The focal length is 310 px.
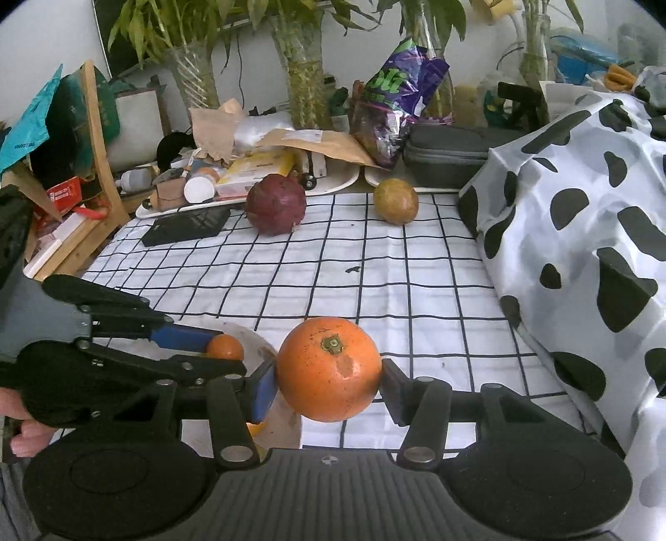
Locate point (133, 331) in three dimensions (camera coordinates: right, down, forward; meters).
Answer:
(-0.134, 0.029, 0.182)

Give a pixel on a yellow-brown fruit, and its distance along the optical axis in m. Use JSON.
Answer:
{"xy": [396, 201], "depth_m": 0.342}

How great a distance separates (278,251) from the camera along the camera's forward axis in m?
0.364

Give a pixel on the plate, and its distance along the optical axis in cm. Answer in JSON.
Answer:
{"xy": [254, 337], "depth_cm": 23.5}

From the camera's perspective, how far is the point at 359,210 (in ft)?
1.320

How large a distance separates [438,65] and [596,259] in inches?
14.70

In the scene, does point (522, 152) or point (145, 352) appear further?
point (522, 152)

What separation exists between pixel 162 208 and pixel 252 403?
19.35 inches

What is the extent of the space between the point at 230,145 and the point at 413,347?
0.478 meters

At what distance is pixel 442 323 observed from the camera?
254 millimetres

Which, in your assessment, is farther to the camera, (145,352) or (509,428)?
(145,352)

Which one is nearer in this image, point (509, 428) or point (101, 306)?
point (509, 428)

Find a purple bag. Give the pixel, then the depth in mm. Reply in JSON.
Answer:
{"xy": [400, 104], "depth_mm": 397}

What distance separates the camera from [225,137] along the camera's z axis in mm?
502

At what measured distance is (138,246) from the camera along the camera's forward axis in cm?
43.8

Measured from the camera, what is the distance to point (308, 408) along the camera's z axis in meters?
0.116

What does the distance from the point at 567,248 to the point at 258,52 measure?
43.03 inches

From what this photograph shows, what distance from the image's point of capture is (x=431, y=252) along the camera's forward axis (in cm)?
32.2

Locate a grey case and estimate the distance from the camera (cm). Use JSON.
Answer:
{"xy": [450, 160], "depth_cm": 35.0}

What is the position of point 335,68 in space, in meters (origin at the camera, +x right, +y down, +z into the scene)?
(0.016, -0.720, 0.827)

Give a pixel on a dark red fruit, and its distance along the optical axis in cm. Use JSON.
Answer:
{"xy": [276, 204], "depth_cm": 34.7}

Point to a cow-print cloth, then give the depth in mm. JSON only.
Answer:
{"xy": [583, 217], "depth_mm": 224}

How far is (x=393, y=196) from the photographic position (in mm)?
342
